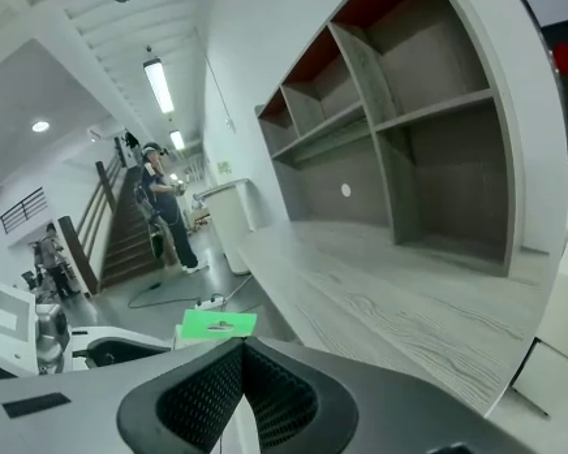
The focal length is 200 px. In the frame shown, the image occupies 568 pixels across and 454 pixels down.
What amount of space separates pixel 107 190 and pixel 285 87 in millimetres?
3965

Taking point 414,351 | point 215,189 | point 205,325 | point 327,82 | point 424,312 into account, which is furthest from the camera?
point 215,189

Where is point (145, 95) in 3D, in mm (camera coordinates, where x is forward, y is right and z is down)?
(1954, -1739, -1786)

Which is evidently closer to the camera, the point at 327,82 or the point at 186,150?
the point at 327,82

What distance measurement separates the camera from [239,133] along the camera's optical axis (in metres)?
1.52

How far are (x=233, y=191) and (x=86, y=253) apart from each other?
8.453 ft

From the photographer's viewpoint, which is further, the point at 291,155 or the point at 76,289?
the point at 76,289

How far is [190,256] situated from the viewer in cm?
187.1

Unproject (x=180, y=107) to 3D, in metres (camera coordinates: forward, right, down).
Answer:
(2.631, -1.579, -1.956)

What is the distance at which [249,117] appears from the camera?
1211 millimetres

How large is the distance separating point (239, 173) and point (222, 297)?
1.27 m

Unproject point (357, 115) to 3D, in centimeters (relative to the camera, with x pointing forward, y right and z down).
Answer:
(46.4, 19.1, -28.3)

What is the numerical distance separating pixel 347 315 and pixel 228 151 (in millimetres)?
2110

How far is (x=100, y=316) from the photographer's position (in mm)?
1287

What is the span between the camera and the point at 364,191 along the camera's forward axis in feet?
2.08

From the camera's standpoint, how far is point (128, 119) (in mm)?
2057

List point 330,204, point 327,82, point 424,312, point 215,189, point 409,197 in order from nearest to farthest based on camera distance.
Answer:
point 424,312
point 409,197
point 327,82
point 330,204
point 215,189

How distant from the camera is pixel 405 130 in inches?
16.35

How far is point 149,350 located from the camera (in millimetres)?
135

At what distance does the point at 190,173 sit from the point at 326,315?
360.3 centimetres

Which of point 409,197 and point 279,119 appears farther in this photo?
point 279,119

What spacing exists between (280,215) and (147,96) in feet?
8.25

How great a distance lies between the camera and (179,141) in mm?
3077
